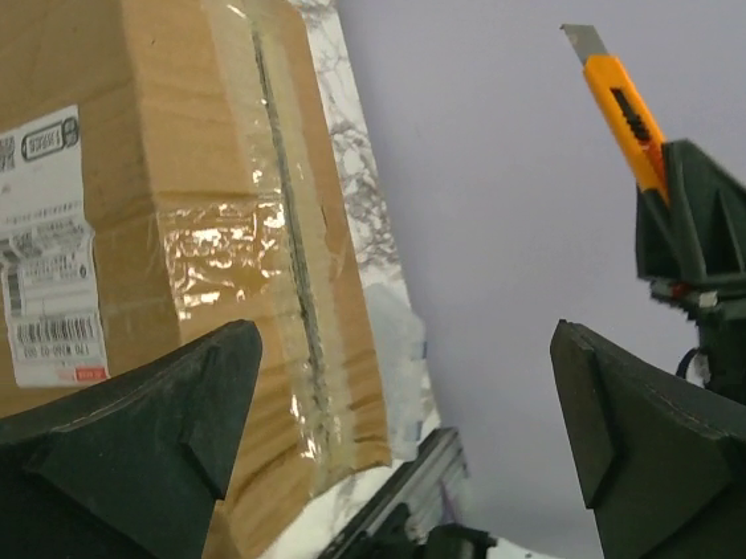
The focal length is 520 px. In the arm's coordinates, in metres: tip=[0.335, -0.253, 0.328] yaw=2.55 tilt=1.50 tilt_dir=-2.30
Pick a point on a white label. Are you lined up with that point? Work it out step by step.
White label: at (48, 278)
Where the gripper would land if lowered vertically: (157, 386)
Offset right in the picture ≈ -0.015 m
Offset up in the picture ≈ 0.058 m
Picture right, in the arm's axes = (cos(yaw), sin(yaw)) = (cos(2.55), sin(2.55)) = (-0.830, 0.558)
Picture up, in the arm's axes = (-sin(yaw), cos(yaw)) = (-0.558, -0.830)
Move = offset right * picture right + offset up * picture up = -0.015 * (-0.830, 0.558) + 0.058 * (-0.558, -0.830) = (-0.020, -0.057) m
Goal = tip + move = (0.335, -0.253) + (-0.020, -0.057) = (0.315, -0.310) m
Distance to move = sqrt((-0.020)^2 + (-0.057)^2) = 0.060 m
Lined up (within 0.02 m)? 0.060 >= 0.02, so no
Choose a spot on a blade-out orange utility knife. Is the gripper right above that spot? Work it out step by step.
Blade-out orange utility knife: at (628, 117)
Where the gripper would land if lowered vertically: (157, 386)
Offset right in the picture ≈ 0.133 m
Offset up in the picture ≈ 0.179 m
Picture right, in the arm's axes = (cos(yaw), sin(yaw)) = (cos(2.55), sin(2.55)) = (-0.830, 0.558)
Picture up, in the arm's axes = (-sin(yaw), cos(yaw)) = (-0.558, -0.830)
Move = offset right * picture right + offset up * picture up = 0.133 * (-0.830, 0.558) + 0.179 * (-0.558, -0.830) = (-0.210, -0.074) m
Goal = tip + move = (0.335, -0.253) + (-0.210, -0.074) = (0.125, -0.327) m
Distance to move = sqrt((-0.210)^2 + (-0.074)^2) = 0.223 m
Lined up (within 0.02 m)? 0.223 >= 0.02, so no
